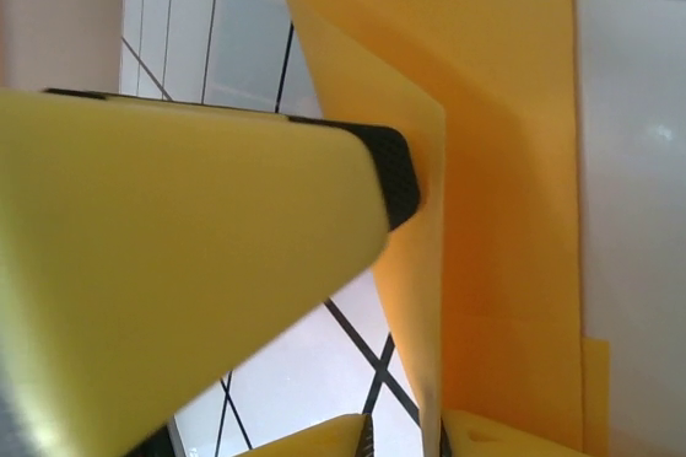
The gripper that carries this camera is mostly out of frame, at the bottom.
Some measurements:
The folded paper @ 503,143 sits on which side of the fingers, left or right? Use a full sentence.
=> From the hand's current position, the folded paper @ 503,143 is to the right.
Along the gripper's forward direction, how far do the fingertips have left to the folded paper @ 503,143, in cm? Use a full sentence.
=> In the gripper's forward direction, the gap from the tips to the folded paper @ 503,143 measures 2.7 cm.
